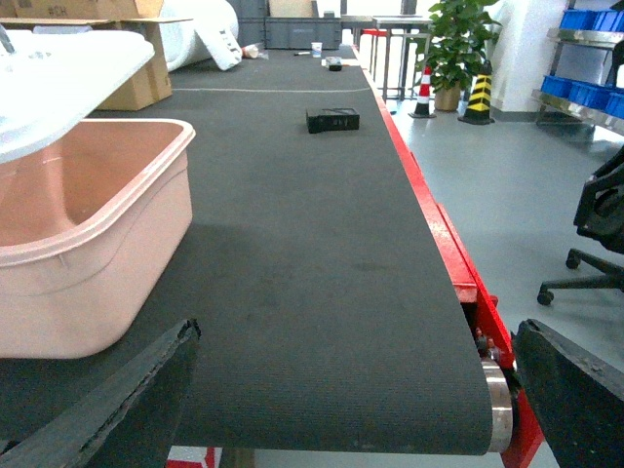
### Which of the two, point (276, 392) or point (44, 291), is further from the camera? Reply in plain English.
Point (276, 392) is more distant.

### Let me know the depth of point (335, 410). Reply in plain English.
Roughly 0.342 m from the viewpoint.

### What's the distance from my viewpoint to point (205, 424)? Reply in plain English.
The camera is 0.339 m from point (205, 424).

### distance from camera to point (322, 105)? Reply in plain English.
Maybe 1.268 m.

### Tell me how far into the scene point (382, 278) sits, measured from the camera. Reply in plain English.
Maybe 0.473 m.

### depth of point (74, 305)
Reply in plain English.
Maybe 0.314 m.

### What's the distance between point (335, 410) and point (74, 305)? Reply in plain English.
Just about 0.235 m.

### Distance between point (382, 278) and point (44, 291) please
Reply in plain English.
The distance is about 0.337 m.

